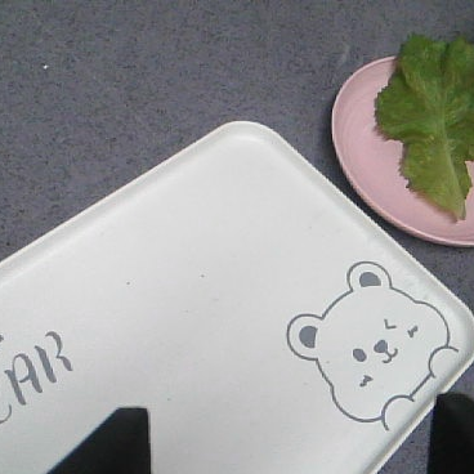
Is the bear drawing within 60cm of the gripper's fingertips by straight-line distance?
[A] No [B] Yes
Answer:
[B]
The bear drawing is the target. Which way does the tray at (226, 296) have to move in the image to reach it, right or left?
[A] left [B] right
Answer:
[B]
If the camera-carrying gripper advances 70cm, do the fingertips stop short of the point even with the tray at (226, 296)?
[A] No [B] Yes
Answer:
[A]
